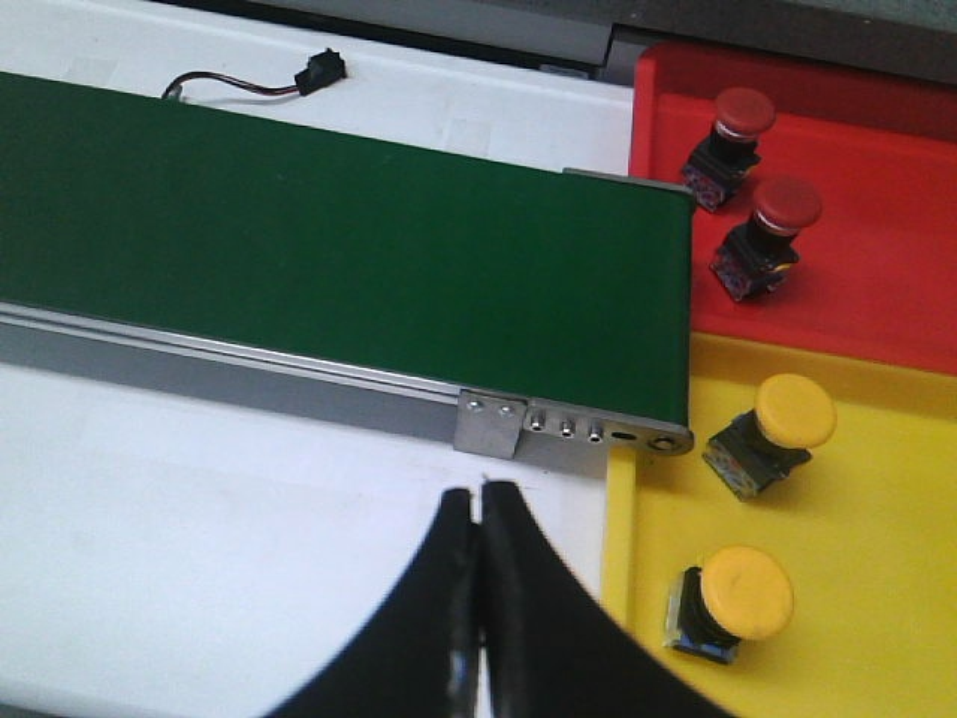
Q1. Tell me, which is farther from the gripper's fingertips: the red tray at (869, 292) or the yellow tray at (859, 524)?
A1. the red tray

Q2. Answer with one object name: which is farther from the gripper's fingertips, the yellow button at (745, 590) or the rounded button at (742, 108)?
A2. the rounded button

